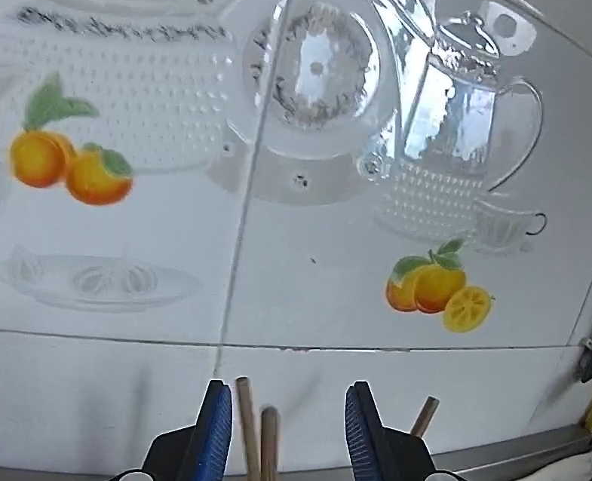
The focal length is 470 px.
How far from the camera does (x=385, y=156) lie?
0.26 metres

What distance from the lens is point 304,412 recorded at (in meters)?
0.30

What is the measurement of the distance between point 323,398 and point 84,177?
0.21 m

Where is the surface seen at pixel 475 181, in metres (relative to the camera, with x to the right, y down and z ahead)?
(0.117, -0.040, 0.288)

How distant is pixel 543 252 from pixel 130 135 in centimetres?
30.6

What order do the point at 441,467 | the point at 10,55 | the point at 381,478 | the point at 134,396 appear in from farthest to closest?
the point at 441,467, the point at 134,396, the point at 10,55, the point at 381,478

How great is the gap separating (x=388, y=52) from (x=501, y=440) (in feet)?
1.23

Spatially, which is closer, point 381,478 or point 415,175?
point 381,478

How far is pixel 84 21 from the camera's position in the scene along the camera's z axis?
0.19m

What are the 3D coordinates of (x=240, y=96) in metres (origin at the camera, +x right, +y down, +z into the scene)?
(-0.027, -0.073, 0.226)

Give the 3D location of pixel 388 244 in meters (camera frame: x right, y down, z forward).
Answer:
(0.057, 0.002, 0.282)

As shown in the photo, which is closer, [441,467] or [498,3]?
[498,3]

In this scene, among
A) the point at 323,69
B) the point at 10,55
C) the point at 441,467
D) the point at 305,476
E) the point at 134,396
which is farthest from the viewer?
the point at 441,467

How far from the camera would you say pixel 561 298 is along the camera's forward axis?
1.178 feet

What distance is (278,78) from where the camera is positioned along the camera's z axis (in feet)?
0.75

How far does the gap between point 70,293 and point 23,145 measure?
8.3 centimetres

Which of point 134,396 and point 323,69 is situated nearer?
point 323,69

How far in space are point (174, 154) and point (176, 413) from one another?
159 millimetres

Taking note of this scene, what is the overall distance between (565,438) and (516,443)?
0.263 feet

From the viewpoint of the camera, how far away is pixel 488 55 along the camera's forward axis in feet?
0.86

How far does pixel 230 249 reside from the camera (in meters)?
0.25

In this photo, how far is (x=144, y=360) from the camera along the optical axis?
254mm

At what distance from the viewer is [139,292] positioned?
0.789 ft
